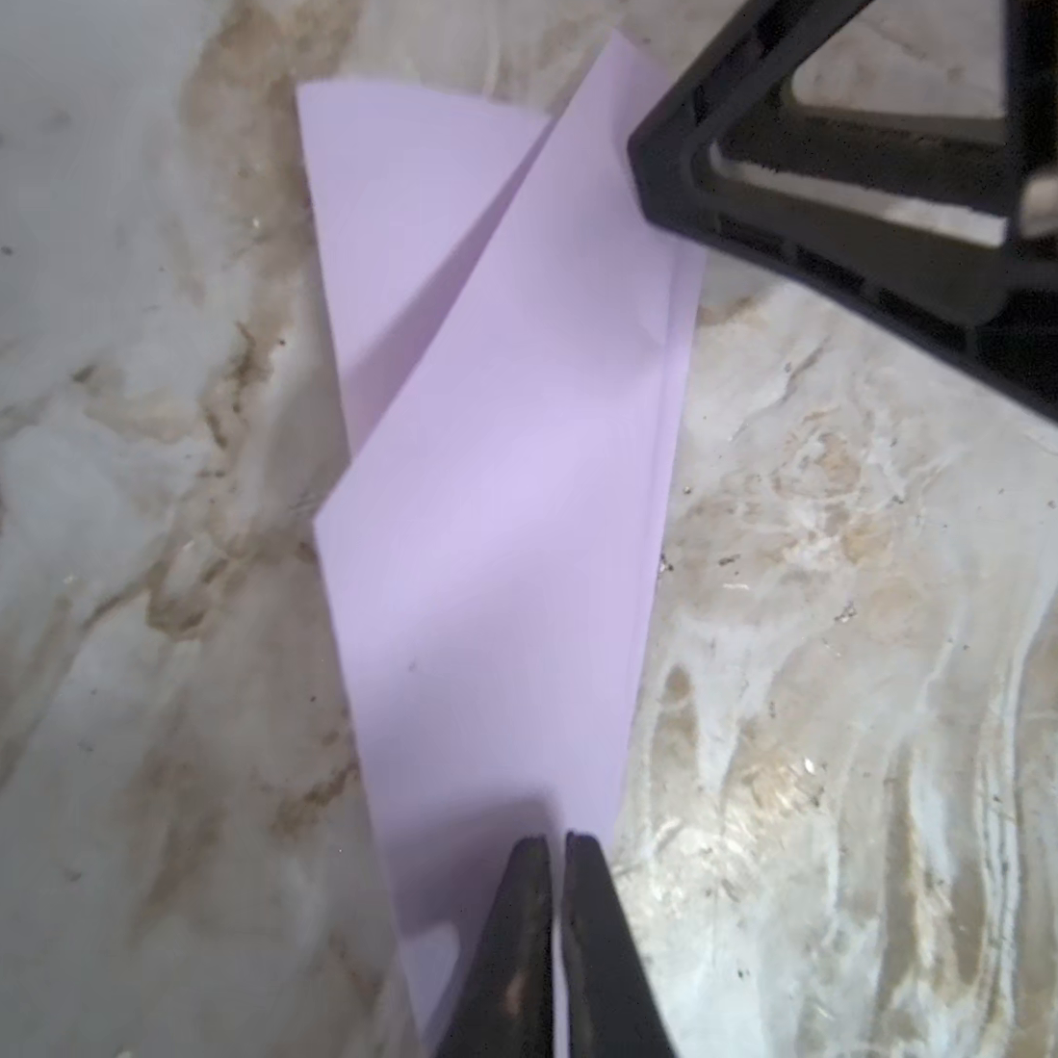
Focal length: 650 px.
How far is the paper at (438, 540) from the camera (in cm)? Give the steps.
Physical size ~ 6.0 cm
Opposite edges: (315, 545), (663, 531)
Size in the image = sqrt((663 - 315)**2 + (545 - 531)**2) = 348 px
Depth = focal length * physical size / size in the image = 650 * 6.0 / 348 = 11.2 cm
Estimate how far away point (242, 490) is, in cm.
10.4
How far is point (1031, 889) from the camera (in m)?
0.131
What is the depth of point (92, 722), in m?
0.096
